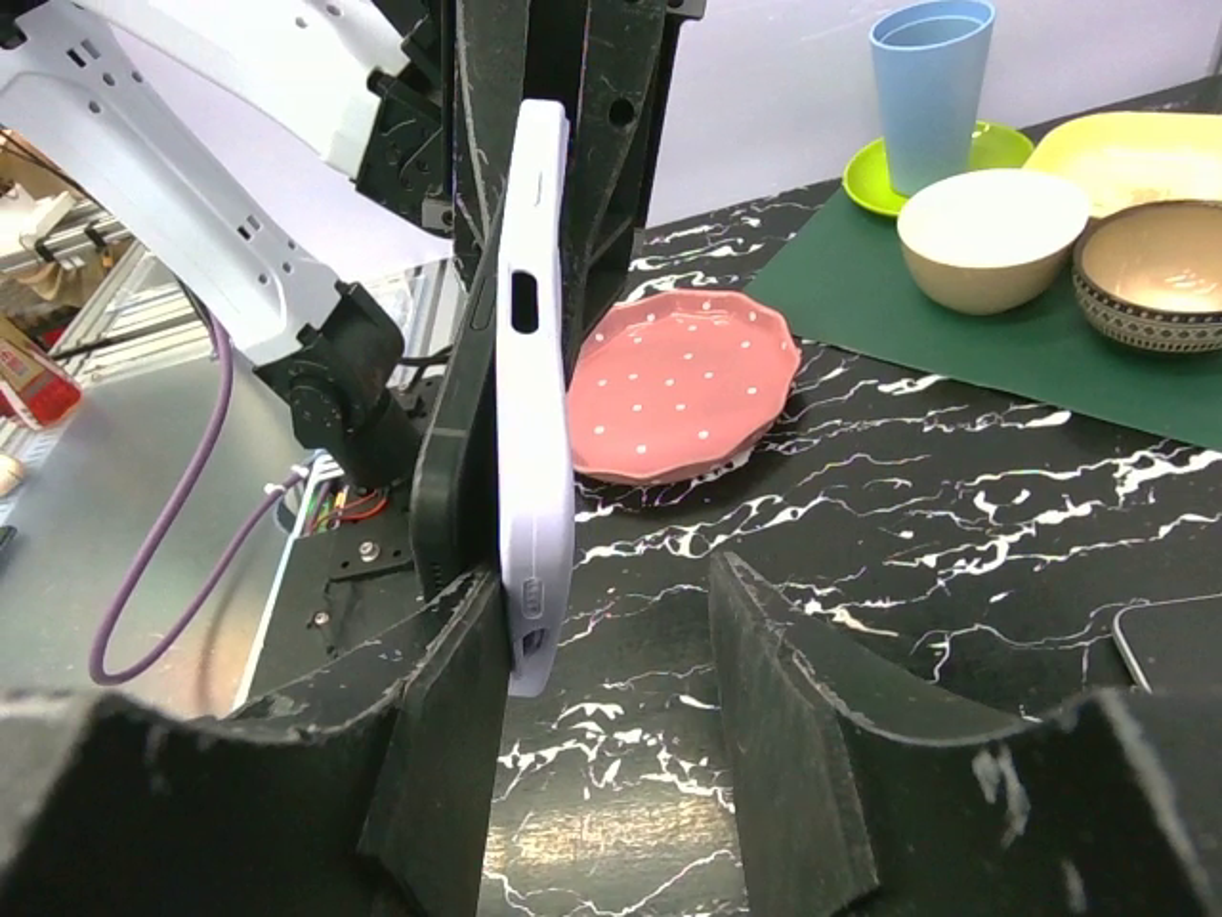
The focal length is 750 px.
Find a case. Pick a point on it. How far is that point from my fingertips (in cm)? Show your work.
Where the fingertips would meet: pixel (609, 564), depth ~ 14.9 cm
Case: pixel (535, 342), depth ~ 13.3 cm
Forward = object depth - fingertip depth = 13.3 - 14.9 = -1.6 cm
Right of the fingertips ~ -1.3 cm
Down from the fingertips ~ -4.1 cm
Distance = sqrt(forward**2 + right**2 + down**2) = sqrt((-1.6)**2 + (-1.3)**2 + (-4.1)**2) = 4.6 cm
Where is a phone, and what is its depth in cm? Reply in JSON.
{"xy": [461, 402], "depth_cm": 13.4}
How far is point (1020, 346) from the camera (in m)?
0.495
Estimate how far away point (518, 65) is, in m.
0.207
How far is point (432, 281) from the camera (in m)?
0.773
